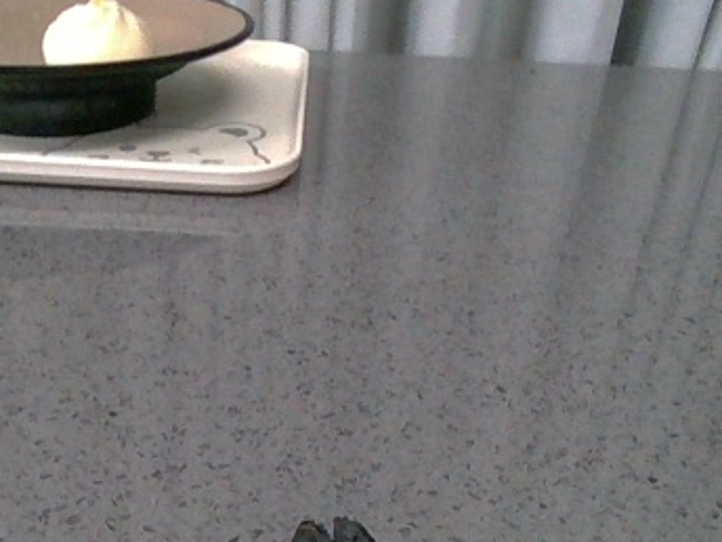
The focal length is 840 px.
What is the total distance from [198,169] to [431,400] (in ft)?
0.592

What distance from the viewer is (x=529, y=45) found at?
0.713 m

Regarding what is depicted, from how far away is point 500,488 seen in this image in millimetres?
218

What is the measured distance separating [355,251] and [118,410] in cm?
14.0

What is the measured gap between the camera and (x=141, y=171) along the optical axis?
1.238 feet

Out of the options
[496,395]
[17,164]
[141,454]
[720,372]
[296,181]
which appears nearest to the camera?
[141,454]

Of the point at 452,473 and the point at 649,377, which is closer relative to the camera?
the point at 452,473

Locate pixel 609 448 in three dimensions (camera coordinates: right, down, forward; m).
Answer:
(0.069, 0.050, 0.240)

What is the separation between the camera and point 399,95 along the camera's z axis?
1.895 feet

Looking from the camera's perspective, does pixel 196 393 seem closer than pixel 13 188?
Yes

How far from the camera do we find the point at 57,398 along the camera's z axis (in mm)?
233

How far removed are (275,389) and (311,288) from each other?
7.0cm

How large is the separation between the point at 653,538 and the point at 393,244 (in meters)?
0.175

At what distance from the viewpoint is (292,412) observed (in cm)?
23.9

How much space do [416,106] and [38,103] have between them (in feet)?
0.791

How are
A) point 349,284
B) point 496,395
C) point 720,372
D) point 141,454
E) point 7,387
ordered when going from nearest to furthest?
point 141,454 < point 7,387 < point 496,395 < point 720,372 < point 349,284

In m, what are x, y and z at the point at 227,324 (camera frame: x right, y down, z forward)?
(-0.045, 0.018, 0.281)

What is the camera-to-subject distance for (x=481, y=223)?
383mm

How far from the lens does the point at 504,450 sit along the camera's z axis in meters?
0.233

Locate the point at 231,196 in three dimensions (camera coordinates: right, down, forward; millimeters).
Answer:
(-60, -34, 387)

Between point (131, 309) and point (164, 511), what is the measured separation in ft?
0.343

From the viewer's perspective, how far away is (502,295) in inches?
12.60

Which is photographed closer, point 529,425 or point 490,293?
point 529,425
